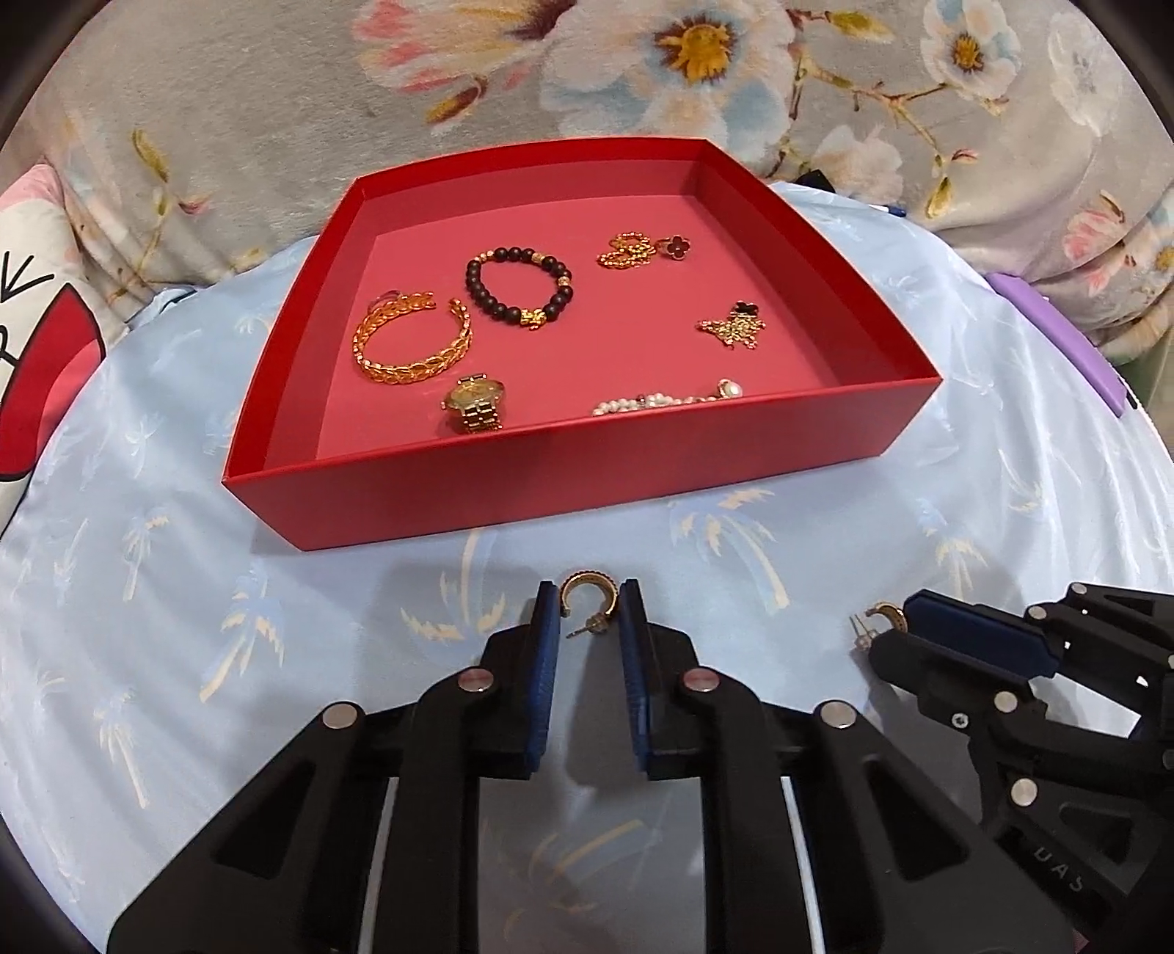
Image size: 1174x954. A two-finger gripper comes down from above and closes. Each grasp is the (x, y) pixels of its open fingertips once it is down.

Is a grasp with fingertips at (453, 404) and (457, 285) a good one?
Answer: Yes

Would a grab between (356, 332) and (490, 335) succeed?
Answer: No

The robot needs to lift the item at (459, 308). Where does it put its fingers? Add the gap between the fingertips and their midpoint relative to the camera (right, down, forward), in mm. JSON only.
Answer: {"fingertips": [[398, 398], [438, 294]], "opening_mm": 72, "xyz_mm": [-79, -64, 194]}

